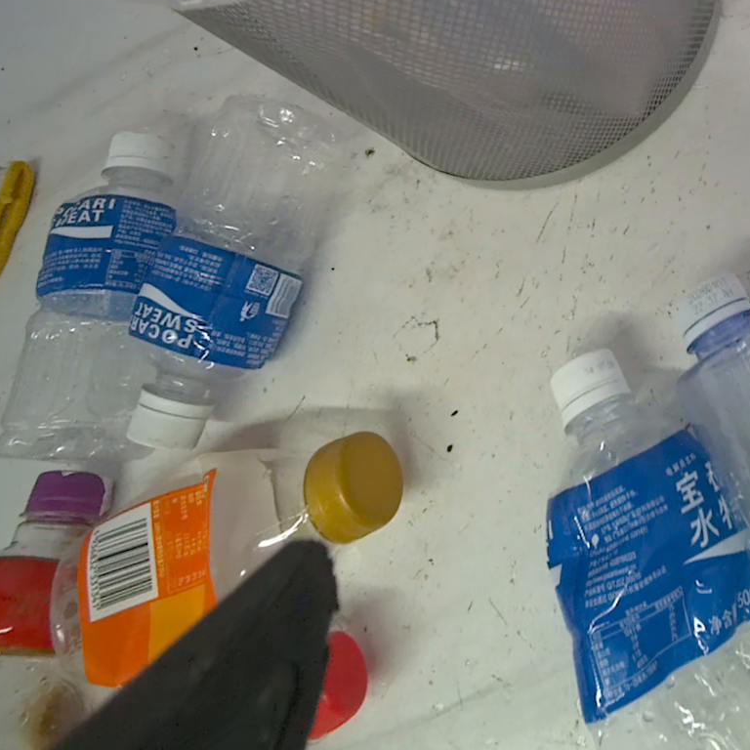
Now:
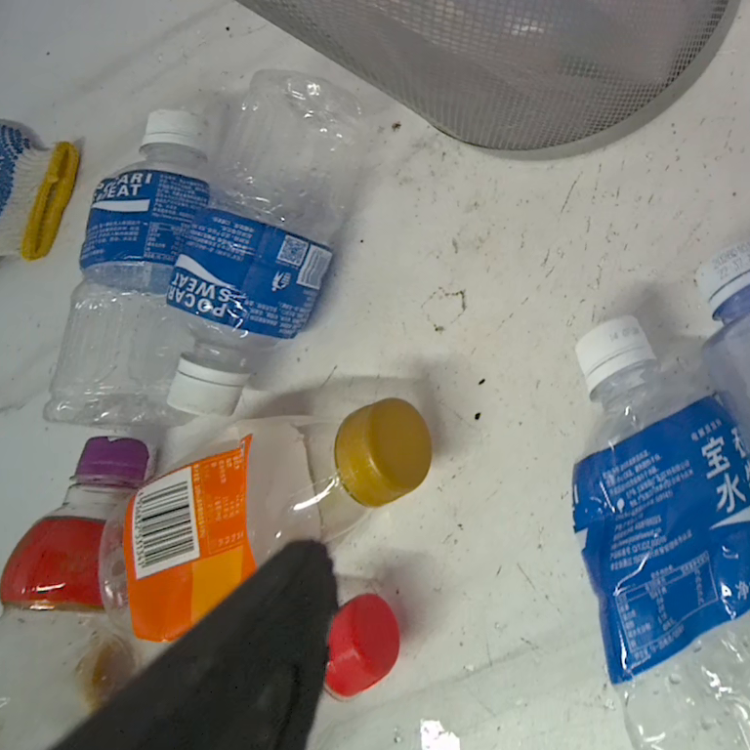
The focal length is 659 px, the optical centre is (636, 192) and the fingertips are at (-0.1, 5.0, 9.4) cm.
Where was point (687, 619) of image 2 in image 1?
[661, 656]
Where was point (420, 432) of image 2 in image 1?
[392, 466]
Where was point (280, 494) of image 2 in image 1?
[245, 531]
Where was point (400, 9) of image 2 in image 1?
[381, 43]
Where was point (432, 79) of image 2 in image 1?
[408, 110]
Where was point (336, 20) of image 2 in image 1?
[314, 52]
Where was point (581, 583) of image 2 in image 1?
[554, 619]
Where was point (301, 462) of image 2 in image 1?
[267, 497]
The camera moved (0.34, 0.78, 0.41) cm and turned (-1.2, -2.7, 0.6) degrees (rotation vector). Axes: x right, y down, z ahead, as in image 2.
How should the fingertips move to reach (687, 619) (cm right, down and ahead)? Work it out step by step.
Match in image 1: (661, 656)
Lens distortion: small, but non-square pixels can throw off triangulation
Depth by eye ≈ 22.8 cm
Right of the camera ≈ 1.8 cm
Down from the camera ≈ 13.9 cm
From the fingertips = (right, down, depth) - fingertips = (1.8, 13.9, 22.8) - (-0.1, 5.0, 9.4) = (1.9, 8.9, 13.4) cm
Between the fingers? no
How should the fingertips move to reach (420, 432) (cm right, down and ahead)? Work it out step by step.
Match in image 1: (392, 466)
Lens distortion: small, but non-square pixels can throw off triangulation
Depth by eye ≈ 29.7 cm
Right of the camera ≈ -9.8 cm
Down from the camera ≈ 10.1 cm
From the fingertips = (right, down, depth) - fingertips = (-9.8, 10.1, 29.7) - (-0.1, 5.0, 9.4) = (-9.7, 5.1, 20.3) cm
Between the fingers? no
